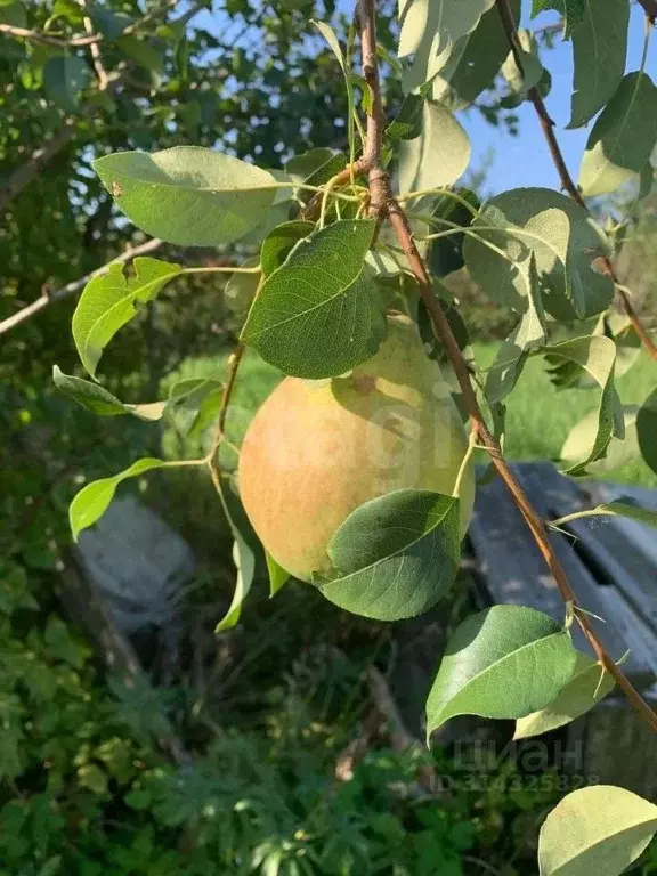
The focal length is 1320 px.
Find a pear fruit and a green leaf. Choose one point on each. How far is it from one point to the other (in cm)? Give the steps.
Pear fruit: pixel (350, 449), depth ≈ 44.6 cm
Green leaf: pixel (187, 194), depth ≈ 43.0 cm
Offset in the image plane ≈ 9.9 cm
Depth offset = 44.6 - 43.0 = 1.6 cm
Total distance = √(offset in the image plane² + depth offset²) = √(9.9² + 1.6²) = 10.0 cm
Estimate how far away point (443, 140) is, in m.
0.476
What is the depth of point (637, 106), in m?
0.490
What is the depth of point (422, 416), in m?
0.453
